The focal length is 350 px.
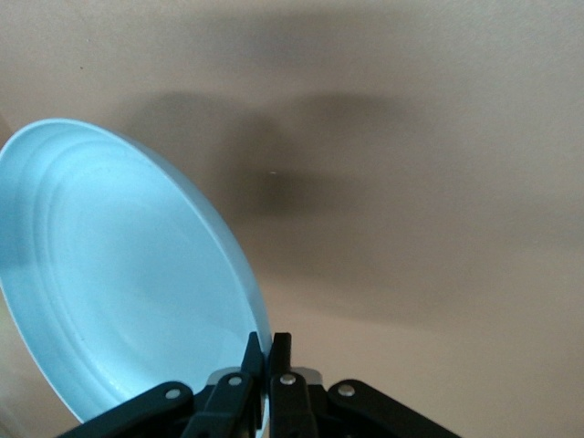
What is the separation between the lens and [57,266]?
0.646 ft

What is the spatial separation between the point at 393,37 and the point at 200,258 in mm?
174

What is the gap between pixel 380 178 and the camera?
10.35 inches

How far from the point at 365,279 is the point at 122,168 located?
22.2 centimetres

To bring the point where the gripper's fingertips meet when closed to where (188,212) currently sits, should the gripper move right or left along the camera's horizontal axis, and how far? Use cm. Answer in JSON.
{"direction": "left", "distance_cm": 3.8}

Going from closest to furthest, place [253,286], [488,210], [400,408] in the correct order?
[400,408] → [253,286] → [488,210]

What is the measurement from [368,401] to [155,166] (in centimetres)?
14.0

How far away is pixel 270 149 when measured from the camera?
27.5 centimetres

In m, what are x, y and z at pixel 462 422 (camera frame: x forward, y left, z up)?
(0.373, -0.179, -0.215)

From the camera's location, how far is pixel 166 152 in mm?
302

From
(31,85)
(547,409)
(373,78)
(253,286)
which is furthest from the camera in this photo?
(547,409)

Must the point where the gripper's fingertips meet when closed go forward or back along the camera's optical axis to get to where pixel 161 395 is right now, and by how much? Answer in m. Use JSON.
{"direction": "back", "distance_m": 0.057}

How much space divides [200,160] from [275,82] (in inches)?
3.71

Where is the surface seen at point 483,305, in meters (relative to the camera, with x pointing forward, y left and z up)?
(0.293, -0.158, -0.071)

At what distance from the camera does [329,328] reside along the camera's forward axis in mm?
354

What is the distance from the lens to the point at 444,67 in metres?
0.216

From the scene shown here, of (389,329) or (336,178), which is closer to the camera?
(336,178)

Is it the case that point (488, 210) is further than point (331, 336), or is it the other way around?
point (331, 336)

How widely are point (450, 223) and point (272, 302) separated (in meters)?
0.187

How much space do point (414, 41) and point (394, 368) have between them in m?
0.299

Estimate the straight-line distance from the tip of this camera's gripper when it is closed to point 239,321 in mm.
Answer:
32

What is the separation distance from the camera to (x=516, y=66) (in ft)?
0.674

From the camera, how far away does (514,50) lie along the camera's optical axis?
0.664ft

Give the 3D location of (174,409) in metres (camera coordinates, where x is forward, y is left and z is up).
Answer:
(0.102, 0.035, -0.055)

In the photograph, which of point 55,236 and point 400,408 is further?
point 55,236

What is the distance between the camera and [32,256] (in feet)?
0.648

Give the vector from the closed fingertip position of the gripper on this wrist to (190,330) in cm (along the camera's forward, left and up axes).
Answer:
(3.2, 4.7, -0.2)
